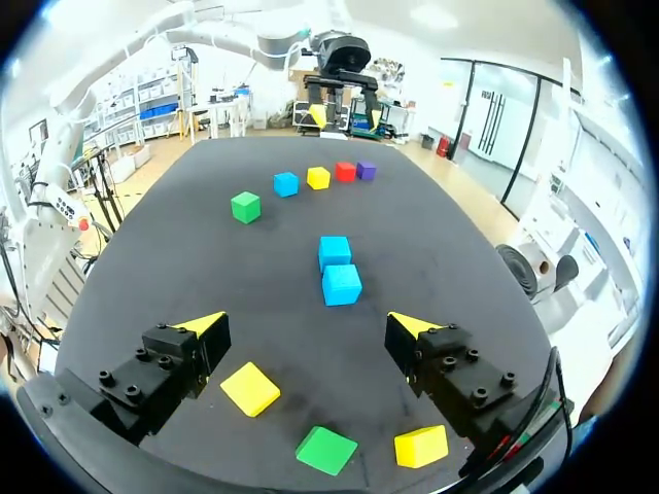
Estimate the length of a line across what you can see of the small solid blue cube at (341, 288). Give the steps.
Physical size ≈ 3.9 cm
Edges: (340, 266), (343, 305)
Size in the image = sqrt((343 - 340)^2 + (305 - 266)^2) = 39 px
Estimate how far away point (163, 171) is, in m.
2.142
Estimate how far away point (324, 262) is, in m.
0.228
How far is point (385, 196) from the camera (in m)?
0.397
